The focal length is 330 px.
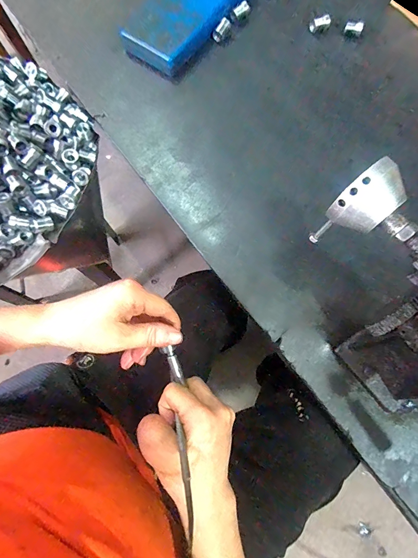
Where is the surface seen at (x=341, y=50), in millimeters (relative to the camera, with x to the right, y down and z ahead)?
(188, -324, 465)

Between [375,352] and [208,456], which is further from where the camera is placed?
[375,352]

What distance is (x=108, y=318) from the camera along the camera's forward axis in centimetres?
27.4

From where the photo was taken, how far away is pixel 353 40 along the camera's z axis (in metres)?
0.466

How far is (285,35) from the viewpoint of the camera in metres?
0.476

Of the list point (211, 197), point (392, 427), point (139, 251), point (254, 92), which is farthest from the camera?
point (139, 251)

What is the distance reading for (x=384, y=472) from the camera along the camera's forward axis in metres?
0.330

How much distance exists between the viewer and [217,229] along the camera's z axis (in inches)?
15.74

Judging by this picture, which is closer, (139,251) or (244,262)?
(244,262)

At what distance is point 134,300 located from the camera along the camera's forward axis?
0.285 m

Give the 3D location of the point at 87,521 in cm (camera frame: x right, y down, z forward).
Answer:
(-10.1, 20.2, 27.3)

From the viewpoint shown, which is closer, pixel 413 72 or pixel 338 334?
pixel 338 334

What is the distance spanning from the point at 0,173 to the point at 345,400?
47.2 cm

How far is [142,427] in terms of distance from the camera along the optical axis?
280mm

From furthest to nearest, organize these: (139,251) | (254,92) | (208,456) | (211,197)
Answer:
(139,251)
(254,92)
(211,197)
(208,456)

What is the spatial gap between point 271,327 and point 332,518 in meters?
0.752

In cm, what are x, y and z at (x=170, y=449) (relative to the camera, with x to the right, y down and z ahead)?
(-3.1, 13.8, 26.5)

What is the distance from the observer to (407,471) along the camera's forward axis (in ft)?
1.081

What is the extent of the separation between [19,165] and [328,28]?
46.9 cm

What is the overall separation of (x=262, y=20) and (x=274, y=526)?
2.195 ft

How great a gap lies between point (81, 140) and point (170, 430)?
399 millimetres

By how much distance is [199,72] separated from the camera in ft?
1.474

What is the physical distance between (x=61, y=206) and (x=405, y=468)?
1.608ft
